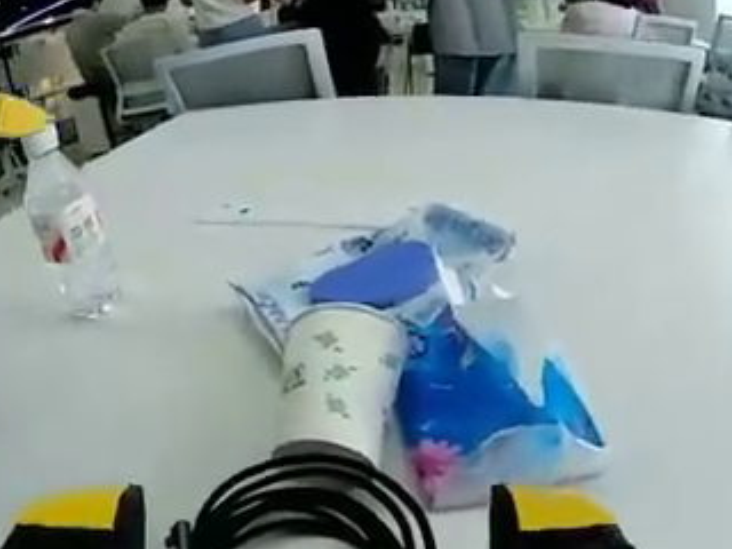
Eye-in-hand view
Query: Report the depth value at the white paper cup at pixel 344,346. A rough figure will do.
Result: About 25 centimetres.
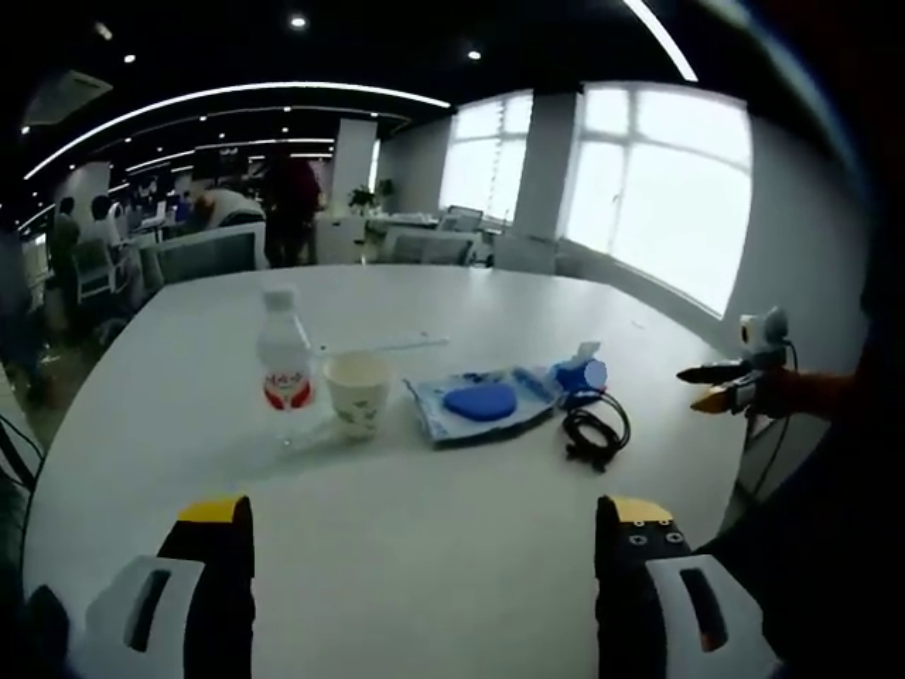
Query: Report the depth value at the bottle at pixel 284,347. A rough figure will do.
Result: About 24 centimetres.
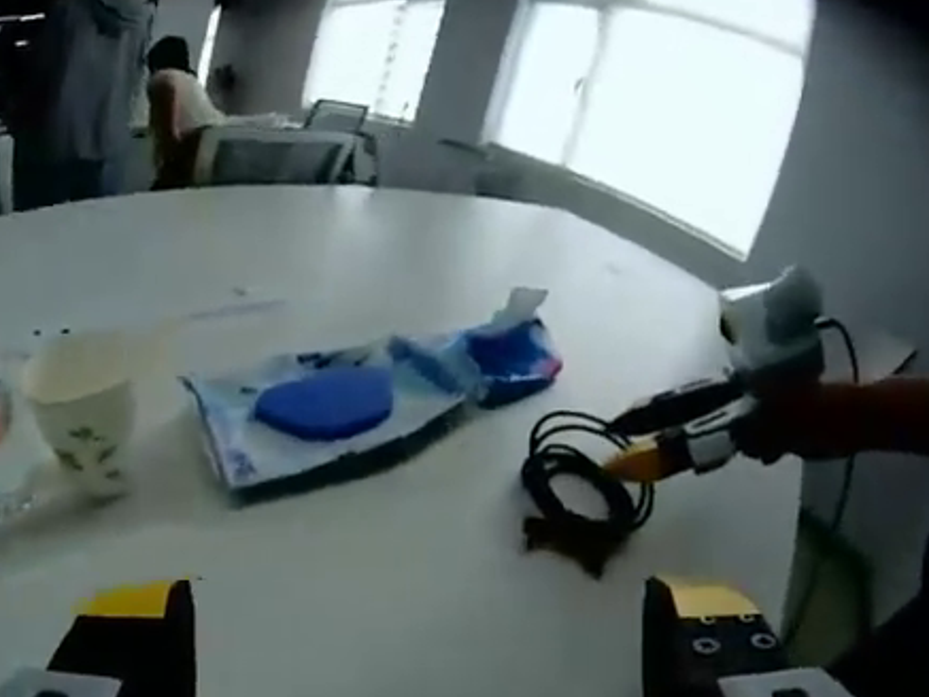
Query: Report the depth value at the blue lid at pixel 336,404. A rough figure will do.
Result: About 32 centimetres.
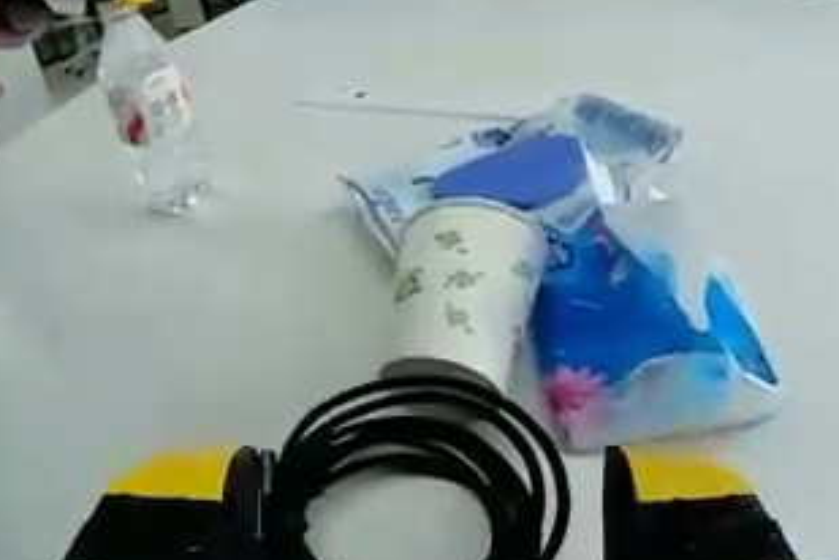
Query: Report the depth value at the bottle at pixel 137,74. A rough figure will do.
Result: About 37 centimetres.
